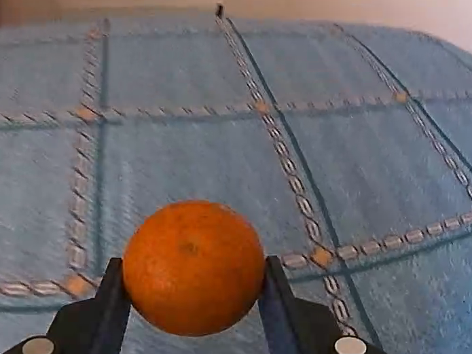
A gripper closing on the orange at (192, 263) needs an opening of about 3.9 cm.
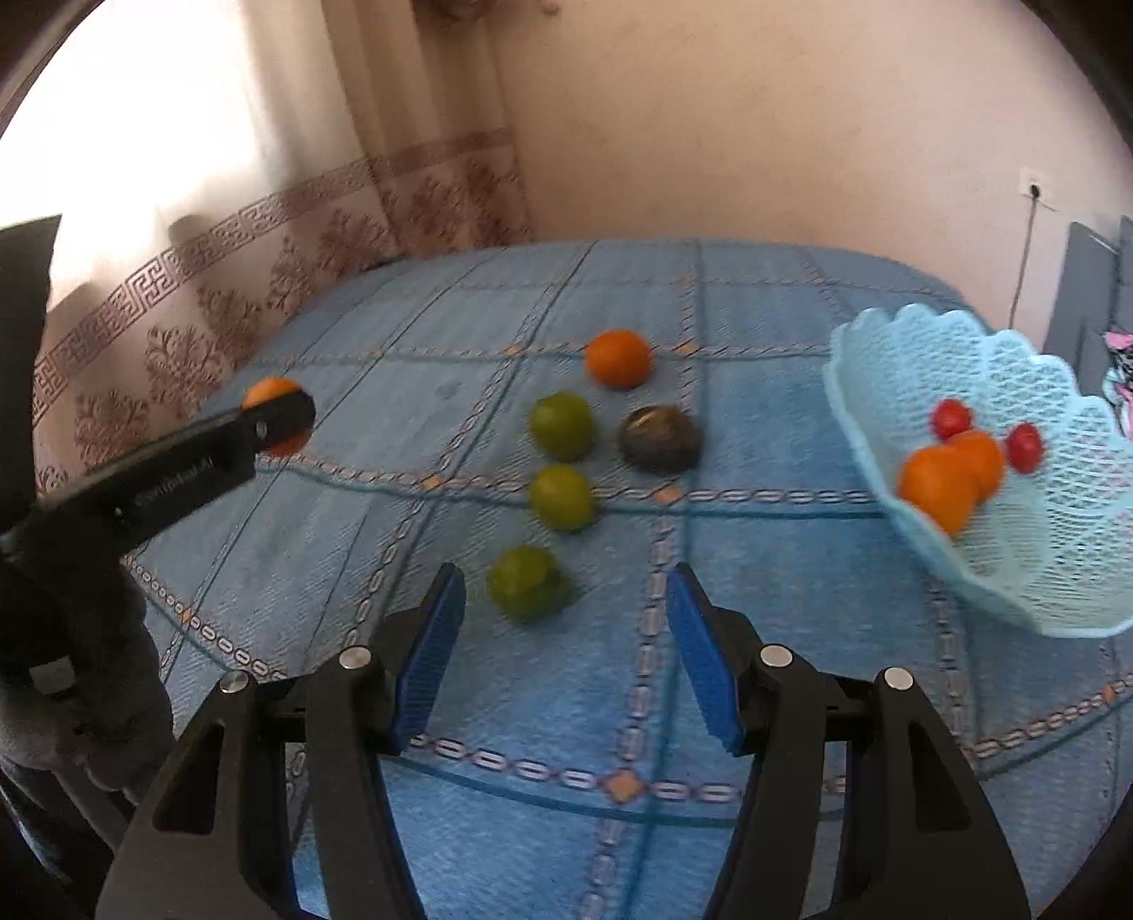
A gripper closing on the green fruit at (560, 423) needs an opening of about 3.2 cm.
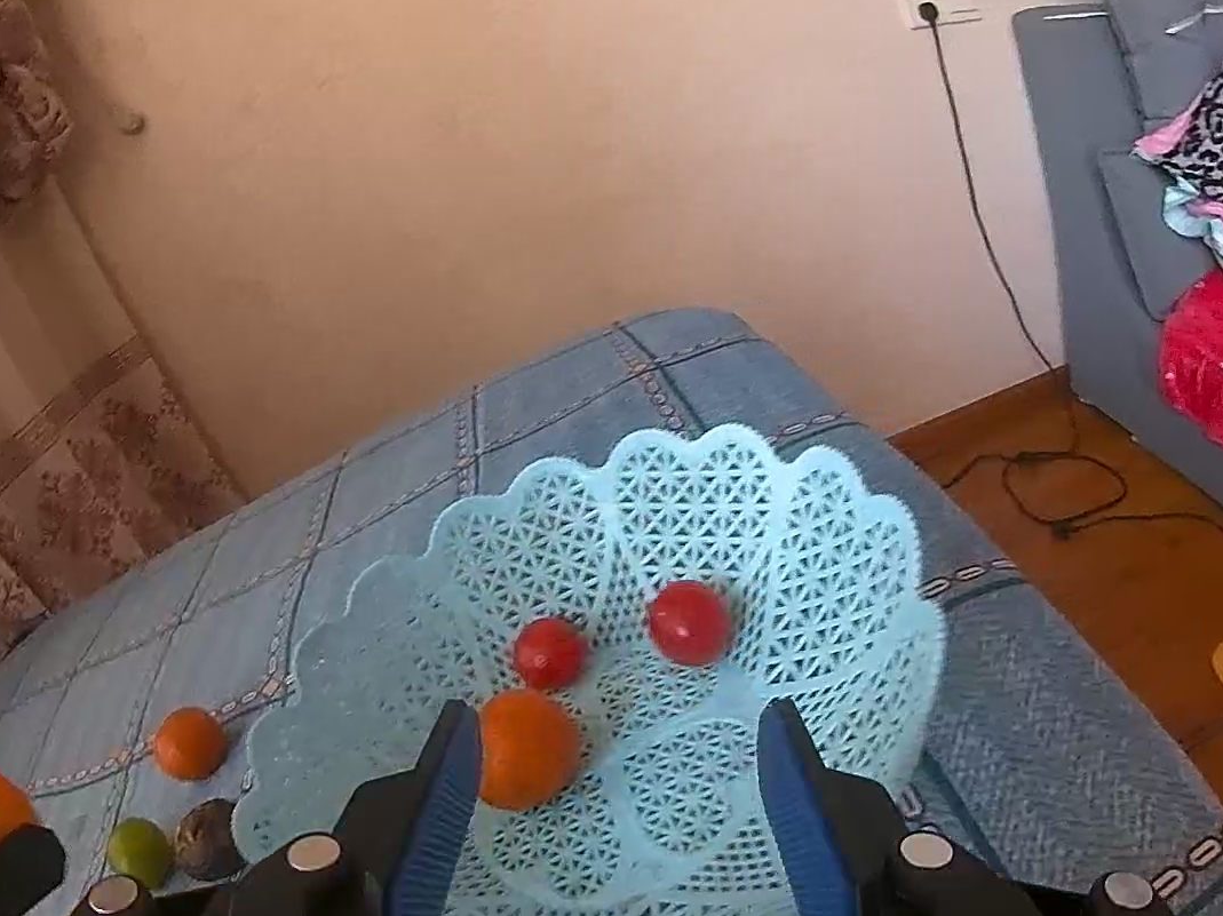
A gripper closing on the red tomato at (688, 621) needs an opening of about 2.7 cm.
